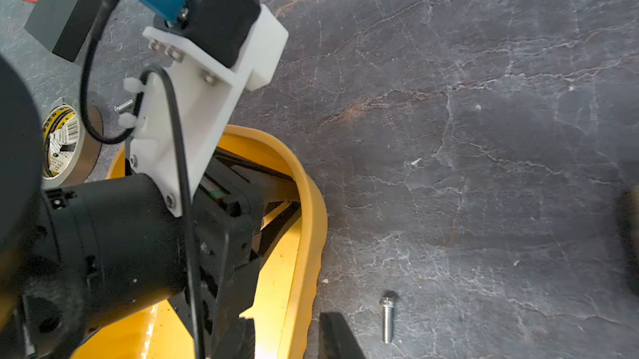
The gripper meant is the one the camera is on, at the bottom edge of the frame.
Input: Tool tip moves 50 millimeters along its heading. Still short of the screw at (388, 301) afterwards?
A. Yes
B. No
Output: A
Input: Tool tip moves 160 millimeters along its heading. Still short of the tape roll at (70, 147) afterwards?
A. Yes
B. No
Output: A
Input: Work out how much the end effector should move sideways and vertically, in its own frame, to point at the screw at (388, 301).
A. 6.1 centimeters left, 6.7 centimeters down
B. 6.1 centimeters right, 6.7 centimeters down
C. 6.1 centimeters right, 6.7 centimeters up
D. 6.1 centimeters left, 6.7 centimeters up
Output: B
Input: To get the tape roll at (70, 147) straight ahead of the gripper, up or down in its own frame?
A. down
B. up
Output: A
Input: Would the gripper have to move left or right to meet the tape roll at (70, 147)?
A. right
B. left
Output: B
